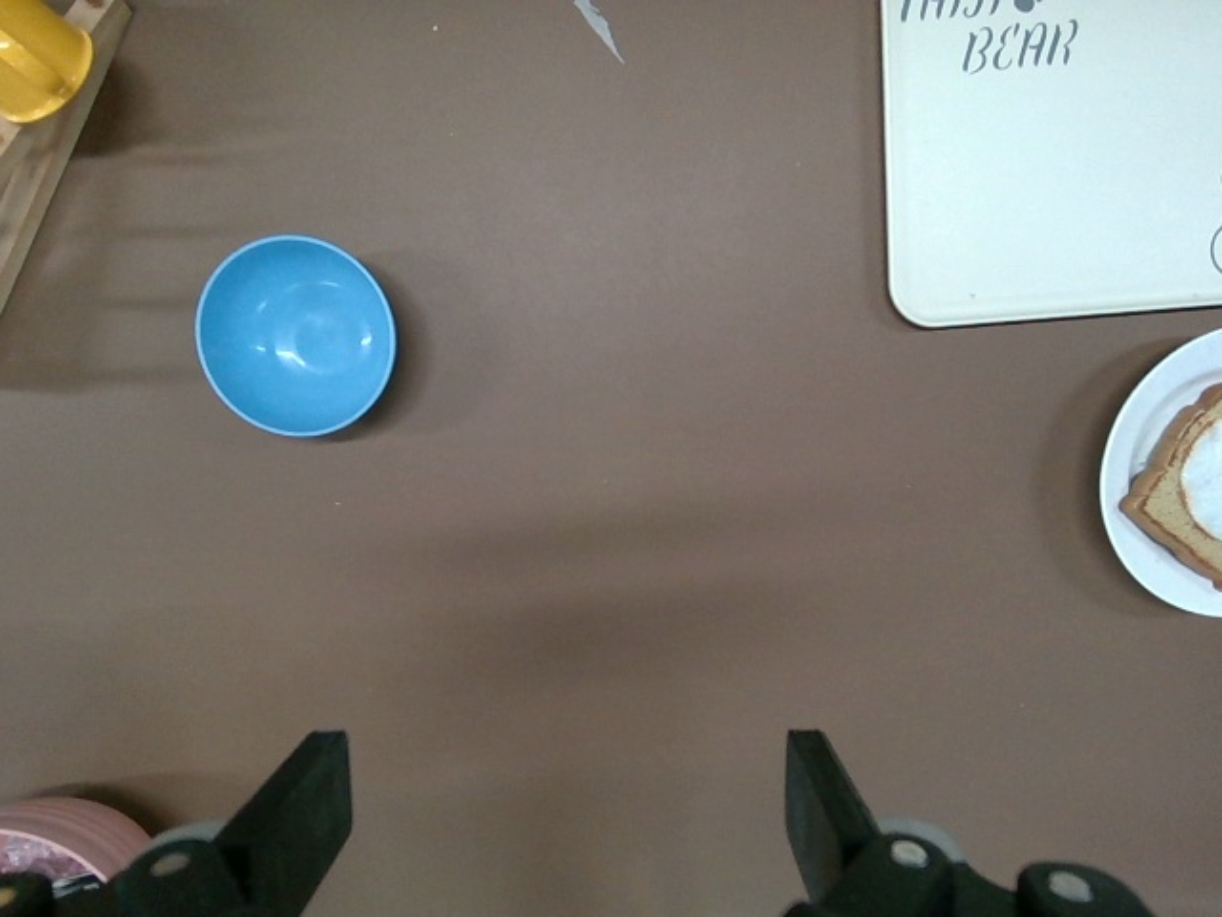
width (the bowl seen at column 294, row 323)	12.9 centimetres
